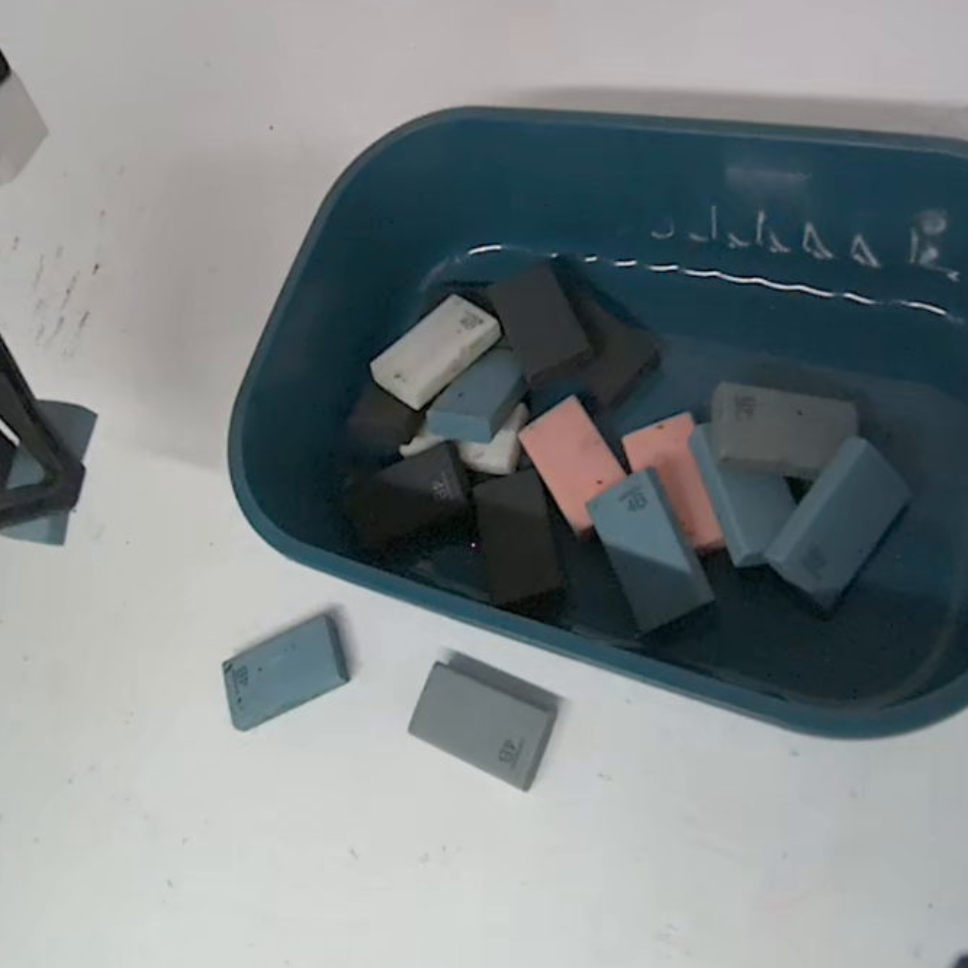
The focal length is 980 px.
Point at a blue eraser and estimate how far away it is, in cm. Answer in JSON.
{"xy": [856, 501], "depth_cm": 29.5}
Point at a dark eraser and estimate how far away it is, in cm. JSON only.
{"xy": [411, 494], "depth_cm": 35.3}
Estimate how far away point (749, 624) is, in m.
0.31
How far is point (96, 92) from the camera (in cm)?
54.7
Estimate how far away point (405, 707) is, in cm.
34.3
